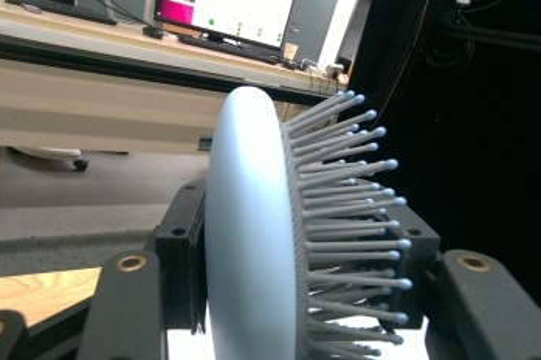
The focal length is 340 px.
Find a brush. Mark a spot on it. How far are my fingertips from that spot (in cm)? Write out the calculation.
Where the fingertips would meet: at (277, 205), depth ~ 11.2 cm
Brush: at (304, 252), depth ~ 7.7 cm
Ahead = object depth - fingertip depth = 7.7 - 11.2 = -3.5 cm
Right of the fingertips ~ 0.3 cm
Down from the fingertips ~ 0.9 cm
Straight-line distance = sqrt(ahead**2 + right**2 + down**2) = sqrt((-3.5)**2 + 0.3**2 + 0.9**2) = 3.6 cm
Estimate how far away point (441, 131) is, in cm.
130.2
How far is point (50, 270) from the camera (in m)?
1.110
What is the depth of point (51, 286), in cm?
32.7
